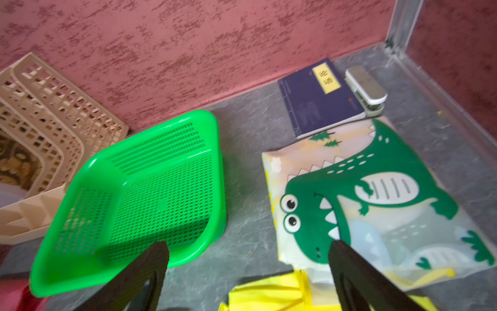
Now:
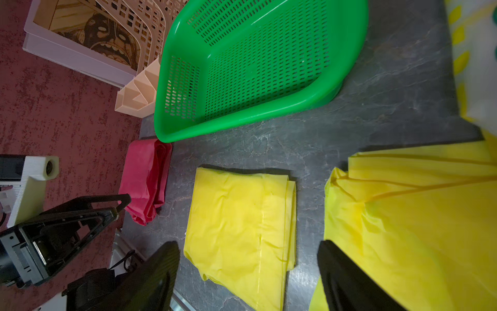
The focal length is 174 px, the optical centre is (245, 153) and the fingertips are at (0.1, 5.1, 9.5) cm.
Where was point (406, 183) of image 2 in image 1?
out of view
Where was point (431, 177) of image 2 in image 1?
[275, 304]
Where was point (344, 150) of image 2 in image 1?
[229, 282]
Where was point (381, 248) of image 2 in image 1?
out of view
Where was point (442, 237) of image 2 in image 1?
out of view
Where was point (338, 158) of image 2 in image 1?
[226, 291]
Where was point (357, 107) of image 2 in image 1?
[236, 244]
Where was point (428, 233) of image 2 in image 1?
out of view
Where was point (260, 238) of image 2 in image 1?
out of view
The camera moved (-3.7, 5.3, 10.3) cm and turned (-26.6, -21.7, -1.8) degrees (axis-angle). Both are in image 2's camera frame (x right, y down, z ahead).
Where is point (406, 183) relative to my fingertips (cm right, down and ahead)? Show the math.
Match in image 1: out of view, so can't triangulate
Depth ~ 16.8 cm
Right of the camera ~ 15.6 cm
Down from the camera ~ 2.7 cm
Offset = (right, down, depth) - fingertips = (15.6, 2.7, 16.8) - (0.1, 5.1, 9.5) = (15.5, -2.4, 7.3) cm
Between the fingers? no
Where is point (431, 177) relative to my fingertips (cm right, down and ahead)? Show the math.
Match in image 1: (275, 304)
Lens distortion: small
Without the rotation = (275, 304) rotated by (26.6, 21.7, 1.8) degrees = (332, 208)
Disparity in x = 332 - 431 = -99 px
Pixels from centre = 332 - 245 = 87 px
Depth = (focal length * move right - pixels from centre * move ahead) / disparity = (174 * (-3.7) - 87 * 10.3) / (-99) = (-643.8 - 896.1) / (-99) = -1539.9 / (-99) = 15.6 cm
Right of the camera ~ 16.8 cm
Down from the camera ~ 2.0 cm
Offset = (right, down, depth) - fingertips = (16.8, 2.0, 15.6) - (0.1, 5.1, 9.5) = (16.7, -3.1, 6.1) cm
Between the fingers? no
